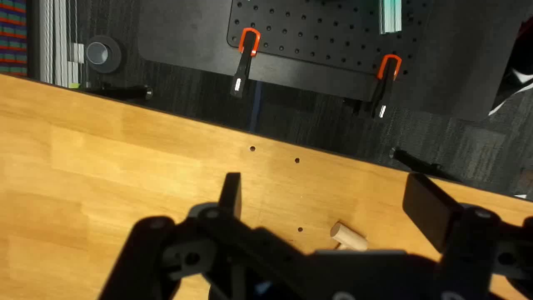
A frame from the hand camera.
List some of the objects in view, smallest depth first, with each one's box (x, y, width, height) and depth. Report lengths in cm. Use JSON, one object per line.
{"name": "black orange clamp", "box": [369, 54, 33, 64], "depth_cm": 47.9}
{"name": "black perforated board", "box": [227, 0, 205, 75], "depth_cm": 48.1}
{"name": "black orange clamp", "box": [230, 28, 31, 70], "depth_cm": 48.3}

